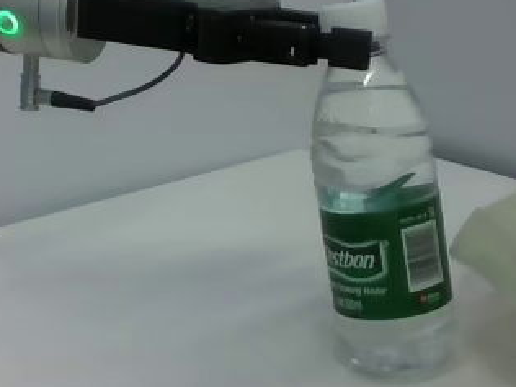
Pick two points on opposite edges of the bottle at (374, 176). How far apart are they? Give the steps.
Actual size ≈ 17.7 cm
Edges: (353, 3), (400, 375)
Size in pixels = √((400 - 353)² + (375 - 3)²) = 375 px
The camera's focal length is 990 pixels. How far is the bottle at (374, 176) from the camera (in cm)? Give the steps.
Distance from the camera = focal length · actual size / size in pixels = 990 · 17.7 / 375 = 46.7 cm
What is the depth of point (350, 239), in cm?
46.0
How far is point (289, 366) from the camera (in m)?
0.52
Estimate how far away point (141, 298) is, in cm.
64.9
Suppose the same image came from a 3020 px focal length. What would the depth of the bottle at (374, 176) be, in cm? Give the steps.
Distance from the camera = focal length · actual size / size in pixels = 3020 · 17.7 / 375 = 142.5 cm
